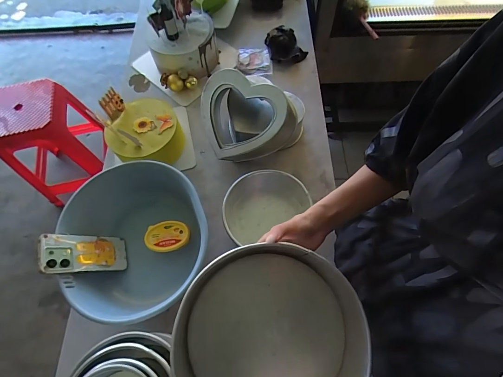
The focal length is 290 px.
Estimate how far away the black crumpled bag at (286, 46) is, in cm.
87.9
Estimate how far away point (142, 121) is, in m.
0.641
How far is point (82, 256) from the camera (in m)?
0.572
